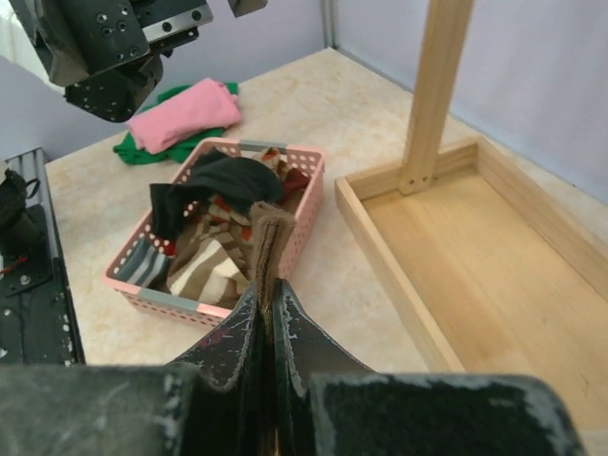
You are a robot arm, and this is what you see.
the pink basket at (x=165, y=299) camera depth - 17.9 in
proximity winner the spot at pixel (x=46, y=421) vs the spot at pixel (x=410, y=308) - The spot at pixel (x=46, y=421)
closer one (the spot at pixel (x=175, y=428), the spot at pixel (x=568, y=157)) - The spot at pixel (x=175, y=428)
